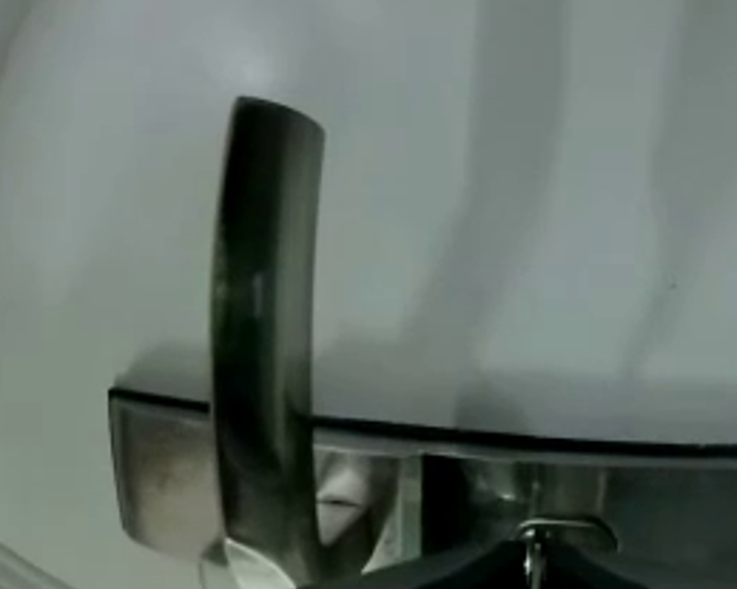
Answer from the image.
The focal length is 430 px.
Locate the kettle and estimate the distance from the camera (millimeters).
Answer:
I don't see the kettle anywhere in the frame.
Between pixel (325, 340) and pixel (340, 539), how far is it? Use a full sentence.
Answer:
From pixel (340, 539) to pixel (325, 340) it is 69mm.
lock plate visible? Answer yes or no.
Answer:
Yes
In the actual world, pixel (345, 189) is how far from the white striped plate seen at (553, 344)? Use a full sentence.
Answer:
I don't see a white striped plate.
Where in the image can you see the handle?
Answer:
(266, 311)
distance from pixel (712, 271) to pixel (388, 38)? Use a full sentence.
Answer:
As the crow flies, pixel (712, 271) to pixel (388, 38) is 151mm.
